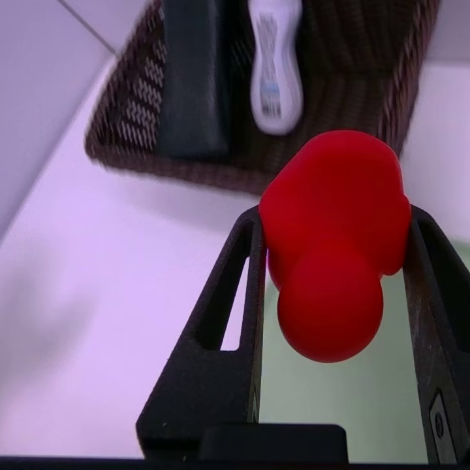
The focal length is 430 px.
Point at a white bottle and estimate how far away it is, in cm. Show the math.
Position in the image: (277, 64)
Opposite edges: (253, 67), (297, 67)
Size in the image = 297 − 253 = 44 px
Real size ≈ 3.8 cm
Depth = focal length × real size ÷ size in the image = 430 × 3.8 ÷ 44 = 37.1 cm
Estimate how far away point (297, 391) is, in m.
0.32
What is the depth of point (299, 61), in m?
0.42
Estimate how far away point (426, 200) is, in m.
0.34
